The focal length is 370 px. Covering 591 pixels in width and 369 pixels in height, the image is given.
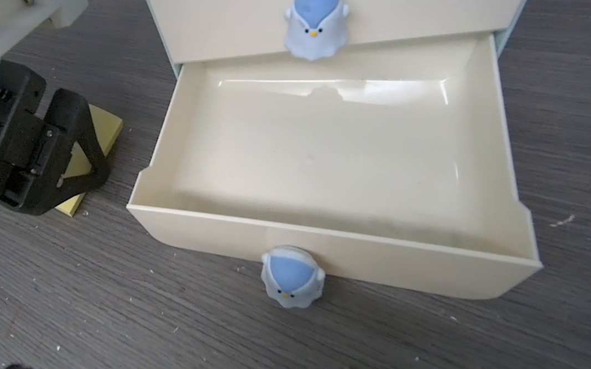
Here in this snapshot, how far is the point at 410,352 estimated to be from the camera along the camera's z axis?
0.196 m

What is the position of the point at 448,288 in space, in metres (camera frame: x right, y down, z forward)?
(0.065, 0.043, 0.197)

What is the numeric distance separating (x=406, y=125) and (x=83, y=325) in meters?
0.227

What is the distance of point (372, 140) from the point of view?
24.9 cm

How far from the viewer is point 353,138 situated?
0.821 ft

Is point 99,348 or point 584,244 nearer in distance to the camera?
point 99,348

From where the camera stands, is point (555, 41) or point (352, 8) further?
point (555, 41)

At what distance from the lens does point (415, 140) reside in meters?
0.248

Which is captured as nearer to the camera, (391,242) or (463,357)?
(391,242)

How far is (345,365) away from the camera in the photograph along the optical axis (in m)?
0.193

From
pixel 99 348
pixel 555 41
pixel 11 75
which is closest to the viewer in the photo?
pixel 11 75

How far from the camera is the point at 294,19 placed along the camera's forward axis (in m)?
0.182

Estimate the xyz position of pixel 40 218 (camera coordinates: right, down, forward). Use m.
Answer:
(-0.186, 0.024, 0.236)

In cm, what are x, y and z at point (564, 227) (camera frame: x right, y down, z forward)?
(12.2, 1.9, 22.3)

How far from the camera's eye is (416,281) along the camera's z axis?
0.199 meters

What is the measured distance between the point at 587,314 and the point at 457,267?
0.069 metres

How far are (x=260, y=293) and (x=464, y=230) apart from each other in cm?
10.7

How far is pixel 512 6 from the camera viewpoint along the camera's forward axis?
20.1cm

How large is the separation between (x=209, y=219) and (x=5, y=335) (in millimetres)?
159

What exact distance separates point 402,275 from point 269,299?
0.066 meters

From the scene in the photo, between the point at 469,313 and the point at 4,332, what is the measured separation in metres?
0.259

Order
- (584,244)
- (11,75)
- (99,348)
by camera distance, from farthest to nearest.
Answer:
1. (584,244)
2. (99,348)
3. (11,75)

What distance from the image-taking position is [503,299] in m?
0.207
